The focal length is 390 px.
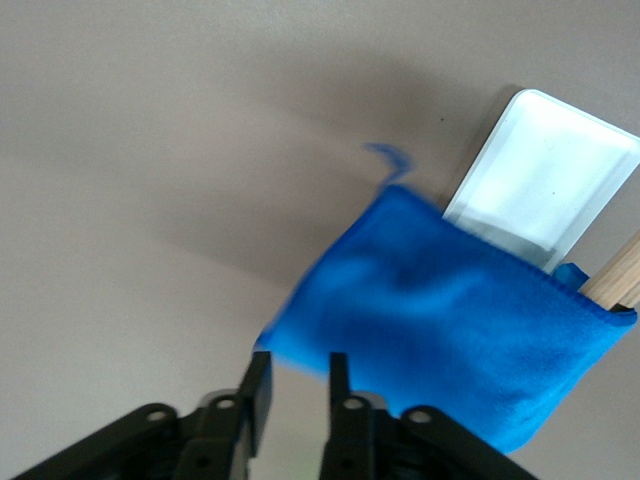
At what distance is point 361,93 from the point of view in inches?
10.63

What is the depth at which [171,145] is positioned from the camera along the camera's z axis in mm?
290

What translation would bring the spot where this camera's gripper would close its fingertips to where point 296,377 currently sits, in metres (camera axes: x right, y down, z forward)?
(-0.017, 0.074, 0.233)

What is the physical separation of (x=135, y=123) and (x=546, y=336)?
315mm

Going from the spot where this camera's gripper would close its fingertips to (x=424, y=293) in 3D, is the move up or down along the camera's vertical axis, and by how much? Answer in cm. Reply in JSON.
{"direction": "up", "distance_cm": 2.8}

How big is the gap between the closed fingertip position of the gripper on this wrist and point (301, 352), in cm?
12.1

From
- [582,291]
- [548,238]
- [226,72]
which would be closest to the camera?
[582,291]

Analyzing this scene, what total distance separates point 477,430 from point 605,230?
0.641 ft

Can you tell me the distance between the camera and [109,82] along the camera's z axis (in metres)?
0.270

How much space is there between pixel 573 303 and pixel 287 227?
0.675ft

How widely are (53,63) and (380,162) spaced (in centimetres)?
23.9

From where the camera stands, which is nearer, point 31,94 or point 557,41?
point 557,41

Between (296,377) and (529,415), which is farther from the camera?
(296,377)

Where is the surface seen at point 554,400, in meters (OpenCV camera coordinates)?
(0.149, 0.101, 0.247)

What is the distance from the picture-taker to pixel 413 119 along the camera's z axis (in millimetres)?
278

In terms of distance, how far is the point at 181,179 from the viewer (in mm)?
302

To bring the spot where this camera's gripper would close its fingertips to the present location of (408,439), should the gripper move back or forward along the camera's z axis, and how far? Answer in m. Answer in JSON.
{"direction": "back", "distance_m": 0.058}

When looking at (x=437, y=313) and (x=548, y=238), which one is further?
(x=548, y=238)

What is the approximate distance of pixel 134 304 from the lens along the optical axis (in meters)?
0.359

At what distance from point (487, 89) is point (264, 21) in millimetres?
157

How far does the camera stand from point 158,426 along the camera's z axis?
0.347 ft

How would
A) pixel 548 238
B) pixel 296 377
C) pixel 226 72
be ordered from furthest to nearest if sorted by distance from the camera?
pixel 296 377
pixel 548 238
pixel 226 72

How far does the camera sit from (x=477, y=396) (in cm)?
25.1

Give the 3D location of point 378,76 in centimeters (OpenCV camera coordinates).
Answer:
(3.8, -11.5, 26.5)

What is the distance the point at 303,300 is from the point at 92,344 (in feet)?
0.793

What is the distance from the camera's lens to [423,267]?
0.271 metres

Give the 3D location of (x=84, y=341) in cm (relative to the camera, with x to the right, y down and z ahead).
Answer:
(-23.7, 9.6, 38.1)
